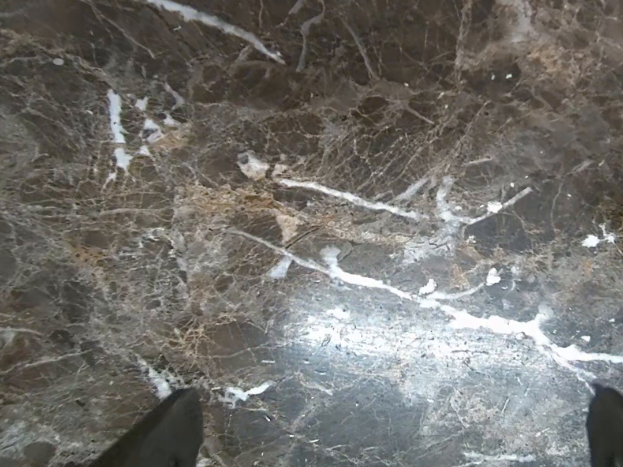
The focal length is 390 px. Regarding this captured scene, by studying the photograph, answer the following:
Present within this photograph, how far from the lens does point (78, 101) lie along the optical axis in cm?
22.8

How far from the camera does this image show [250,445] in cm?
25.7

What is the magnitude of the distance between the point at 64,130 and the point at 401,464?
26.2 centimetres

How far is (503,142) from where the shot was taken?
0.659 feet

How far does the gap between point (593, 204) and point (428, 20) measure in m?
0.140

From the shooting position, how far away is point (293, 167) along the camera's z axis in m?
0.220

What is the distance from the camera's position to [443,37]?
195 mm

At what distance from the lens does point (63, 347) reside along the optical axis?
257 millimetres

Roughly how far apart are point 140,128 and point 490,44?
0.194 meters

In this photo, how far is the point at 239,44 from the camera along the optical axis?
211 mm

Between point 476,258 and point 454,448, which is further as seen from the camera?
point 454,448

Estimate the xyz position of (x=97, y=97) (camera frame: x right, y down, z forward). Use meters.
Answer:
(-0.108, -0.068, 0.226)

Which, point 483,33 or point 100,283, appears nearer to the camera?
point 483,33

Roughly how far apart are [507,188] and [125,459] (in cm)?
20.0

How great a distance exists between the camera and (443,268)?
0.220 metres

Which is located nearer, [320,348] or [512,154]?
[512,154]

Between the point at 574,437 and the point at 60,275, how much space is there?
317 mm

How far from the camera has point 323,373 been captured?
0.242 meters

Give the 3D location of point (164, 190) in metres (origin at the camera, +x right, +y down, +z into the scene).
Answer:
(-0.076, -0.023, 0.232)

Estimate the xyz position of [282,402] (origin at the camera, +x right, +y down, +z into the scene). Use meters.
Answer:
(-0.013, 0.092, 0.249)

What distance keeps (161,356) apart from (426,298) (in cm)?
15.4
